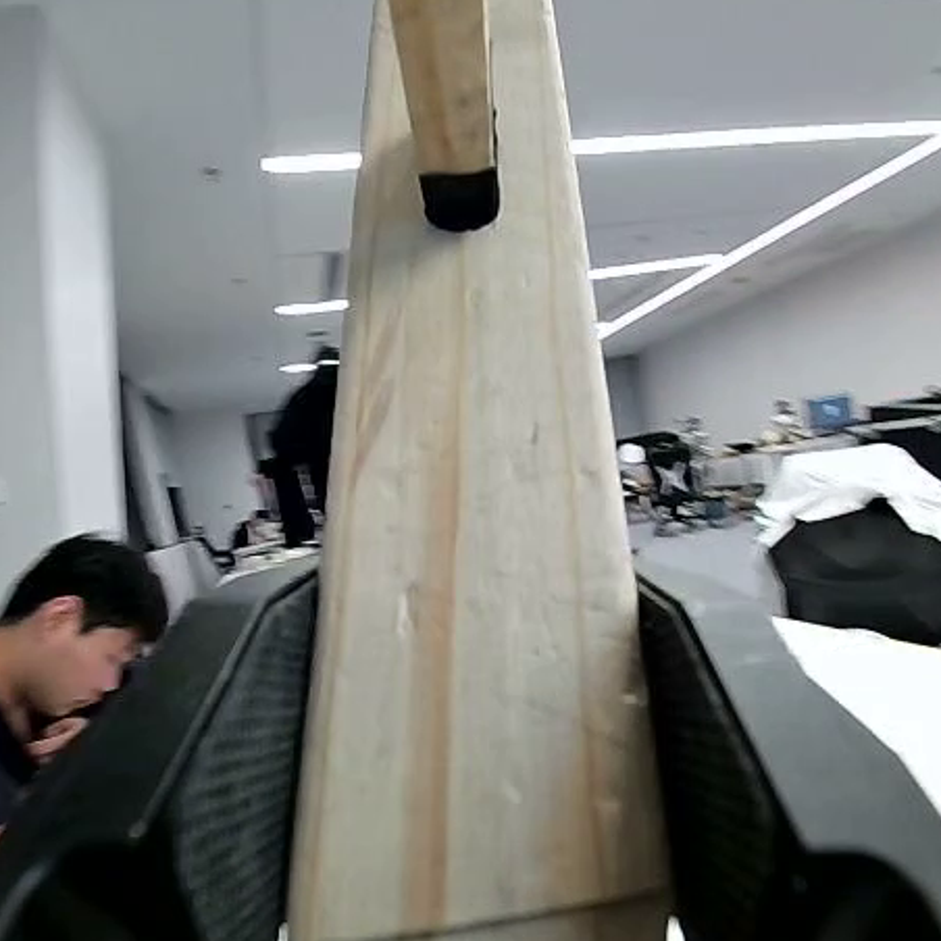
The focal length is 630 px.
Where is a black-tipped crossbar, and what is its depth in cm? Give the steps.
Location: (446, 94)
Edges: (410, 111), (493, 104)
Size in pixels = sqrt((493 - 410)**2 + (111 - 104)**2) = 83 px
True size ~ 1.2 cm
Distance = focal length * true size / size in pixels = 630 * 1.2 / 83 = 9.1 cm
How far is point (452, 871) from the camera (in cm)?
6.5
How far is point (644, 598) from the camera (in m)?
0.077
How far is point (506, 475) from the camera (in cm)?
8.6
